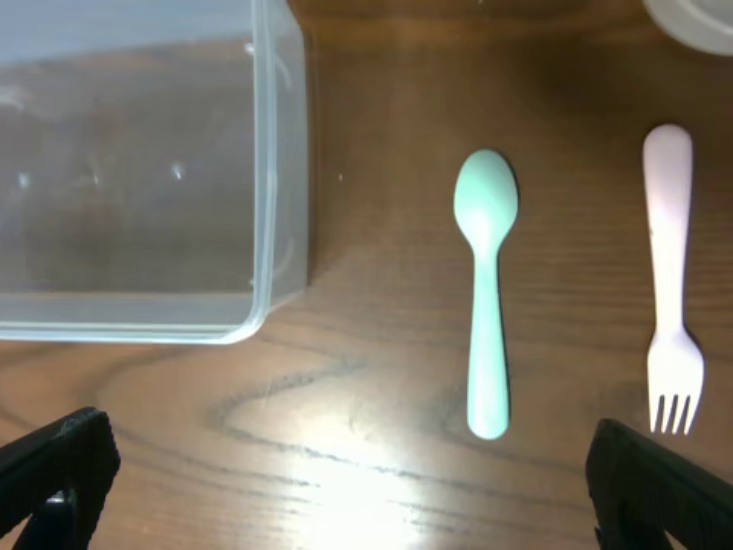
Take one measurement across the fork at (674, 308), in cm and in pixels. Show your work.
Real size ≈ 15.8 cm
Edge pixels: (670, 125), (677, 431)
Apparent size = √((677 − 670)² + (431 − 125)²) = 306 px
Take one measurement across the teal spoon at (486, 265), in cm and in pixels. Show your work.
Real size ≈ 15.9 cm
Edge pixels: (486, 150), (486, 439)
Apparent size = 439 − 150 = 289 px
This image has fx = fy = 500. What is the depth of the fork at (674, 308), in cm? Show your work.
Depth = focal length × real size ÷ apparent size = 500 × 15.8 ÷ 306 = 25.8 cm
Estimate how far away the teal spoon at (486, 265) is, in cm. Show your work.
Depth = focal length × real size ÷ apparent size = 500 × 15.9 ÷ 289 = 27.5 cm
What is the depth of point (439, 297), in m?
0.283
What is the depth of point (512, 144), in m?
0.270
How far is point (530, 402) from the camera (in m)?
0.274
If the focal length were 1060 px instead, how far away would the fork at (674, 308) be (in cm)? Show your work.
Depth = focal length × real size ÷ apparent size = 1060 × 15.8 ÷ 306 = 54.7 cm
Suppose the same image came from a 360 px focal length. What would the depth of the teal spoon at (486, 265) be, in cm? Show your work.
Depth = focal length × real size ÷ apparent size = 360 × 15.9 ÷ 289 = 19.8 cm
